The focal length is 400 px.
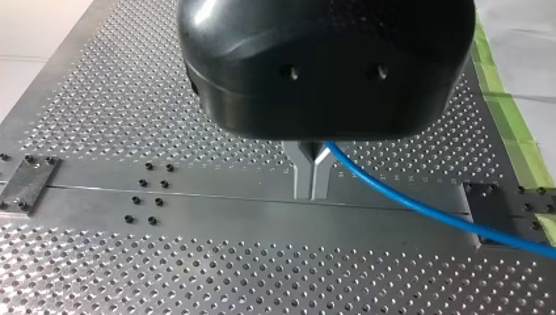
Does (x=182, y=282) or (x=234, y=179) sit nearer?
(x=182, y=282)

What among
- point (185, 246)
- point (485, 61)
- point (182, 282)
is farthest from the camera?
point (485, 61)

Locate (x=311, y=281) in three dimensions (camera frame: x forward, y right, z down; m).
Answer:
(0.466, 0.034, 0.131)

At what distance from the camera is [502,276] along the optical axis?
0.479 meters

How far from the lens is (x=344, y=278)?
0.469 m

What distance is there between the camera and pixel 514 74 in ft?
2.449

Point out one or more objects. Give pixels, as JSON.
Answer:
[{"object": "blue cable", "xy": [425, 211]}]

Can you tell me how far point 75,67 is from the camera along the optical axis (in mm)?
724

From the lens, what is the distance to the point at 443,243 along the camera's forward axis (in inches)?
19.88

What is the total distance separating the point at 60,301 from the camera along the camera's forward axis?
445 millimetres

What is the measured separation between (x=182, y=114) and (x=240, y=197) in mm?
196

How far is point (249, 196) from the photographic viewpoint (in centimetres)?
54.5

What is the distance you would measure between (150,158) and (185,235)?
14.9 centimetres

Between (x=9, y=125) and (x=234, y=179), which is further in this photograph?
(x=9, y=125)

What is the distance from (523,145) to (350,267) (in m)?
0.360

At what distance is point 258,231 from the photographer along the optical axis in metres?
0.509

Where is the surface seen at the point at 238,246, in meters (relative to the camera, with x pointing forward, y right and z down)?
(0.495, -0.055, 0.095)

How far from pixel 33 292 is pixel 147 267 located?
0.125 metres
